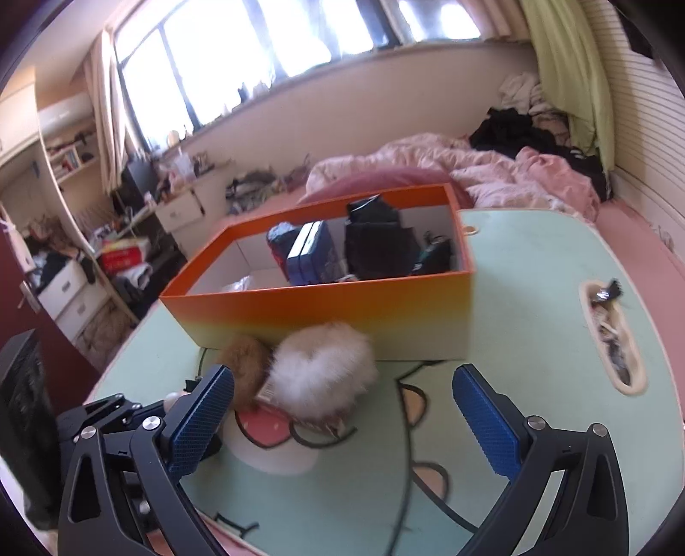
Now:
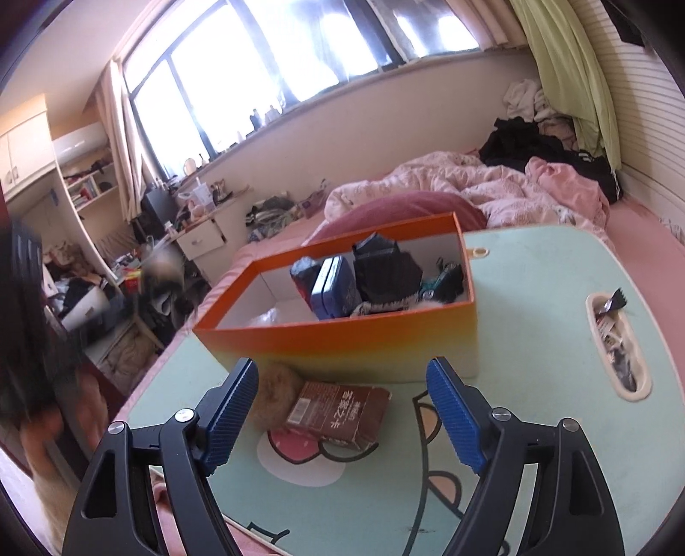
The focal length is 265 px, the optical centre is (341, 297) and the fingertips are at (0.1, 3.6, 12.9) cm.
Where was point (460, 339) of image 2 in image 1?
[451, 315]
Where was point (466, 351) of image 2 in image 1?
[458, 329]
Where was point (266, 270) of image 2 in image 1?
[241, 236]
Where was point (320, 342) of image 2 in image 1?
[293, 311]
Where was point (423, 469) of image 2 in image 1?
[406, 459]
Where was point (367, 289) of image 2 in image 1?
[353, 260]
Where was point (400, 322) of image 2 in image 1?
[385, 290]
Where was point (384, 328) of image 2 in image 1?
[366, 297]
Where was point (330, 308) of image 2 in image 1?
[307, 274]
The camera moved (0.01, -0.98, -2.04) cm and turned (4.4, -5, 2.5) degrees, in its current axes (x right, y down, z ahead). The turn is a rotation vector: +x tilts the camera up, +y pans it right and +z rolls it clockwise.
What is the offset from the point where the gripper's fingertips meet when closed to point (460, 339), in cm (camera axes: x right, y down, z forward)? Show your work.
In image 1: (451, 315)
Lens distortion: too large to triangulate
Depth ≈ 14.9 cm
Right of the camera ≈ 7.3 cm
Down from the camera ≈ 2.6 cm
Offset = (right, down, depth) - fingertips = (7.3, 2.6, 14.9) - (0.1, 3.6, 12.9) = (7.2, -1.0, 2.0) cm
If I closed now, would that point be between the fingertips? no
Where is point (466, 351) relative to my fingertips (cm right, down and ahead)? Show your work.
In image 1: (458, 329)
Lens distortion: too large to triangulate
Depth ≈ 15.6 cm
Right of the camera ≈ 8.1 cm
Down from the camera ≈ 3.6 cm
Offset = (right, down, depth) - fingertips = (8.1, 3.6, 15.6) - (0.1, 3.6, 12.9) = (8.0, 0.0, 2.7) cm
If I closed now, would that point be between the fingertips? no
